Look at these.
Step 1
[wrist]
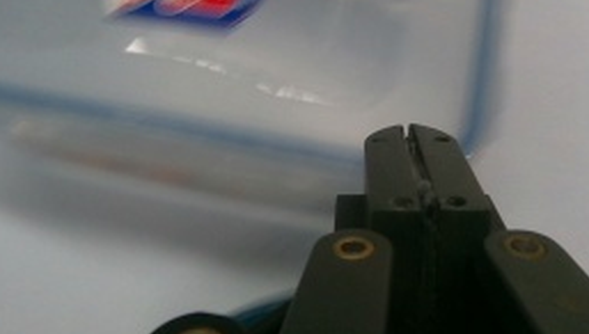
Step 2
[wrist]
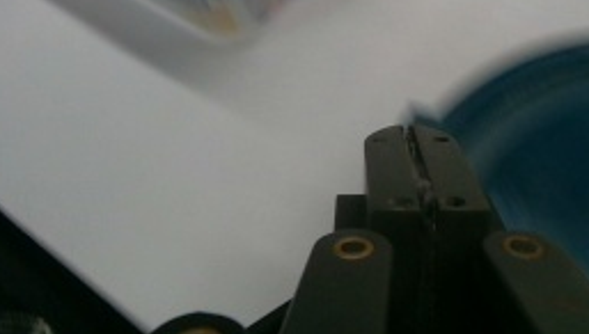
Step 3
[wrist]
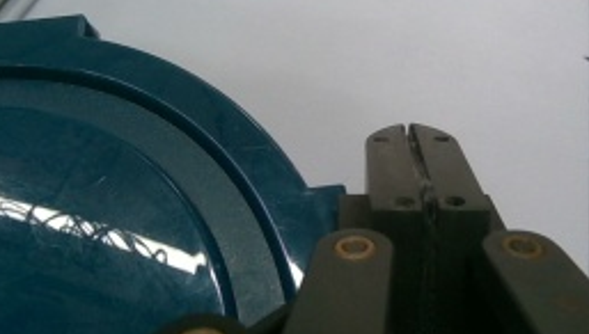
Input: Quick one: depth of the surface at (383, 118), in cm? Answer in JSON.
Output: {"estimate_cm": 18.6}
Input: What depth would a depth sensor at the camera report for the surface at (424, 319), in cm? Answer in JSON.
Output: {"estimate_cm": 8.0}
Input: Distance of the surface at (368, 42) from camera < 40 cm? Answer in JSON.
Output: {"estimate": true}
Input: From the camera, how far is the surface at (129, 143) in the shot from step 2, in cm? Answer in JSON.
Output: {"estimate_cm": 23.8}
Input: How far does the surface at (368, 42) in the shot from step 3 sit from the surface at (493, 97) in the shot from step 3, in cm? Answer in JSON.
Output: {"estimate_cm": 5.6}
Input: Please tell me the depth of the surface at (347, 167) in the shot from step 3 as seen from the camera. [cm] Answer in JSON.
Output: {"estimate_cm": 17.8}
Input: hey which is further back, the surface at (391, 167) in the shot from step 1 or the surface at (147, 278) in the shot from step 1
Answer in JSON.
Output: {"estimate": "surface at (147, 278) in the shot from step 1"}
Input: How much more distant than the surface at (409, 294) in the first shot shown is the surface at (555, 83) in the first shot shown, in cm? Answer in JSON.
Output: {"estimate_cm": 13.2}
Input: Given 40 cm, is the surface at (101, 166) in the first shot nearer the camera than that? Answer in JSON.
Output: {"estimate": true}
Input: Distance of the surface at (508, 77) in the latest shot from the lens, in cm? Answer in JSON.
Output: {"estimate_cm": 19.2}
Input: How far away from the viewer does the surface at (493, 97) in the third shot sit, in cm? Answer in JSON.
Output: {"estimate_cm": 18.8}
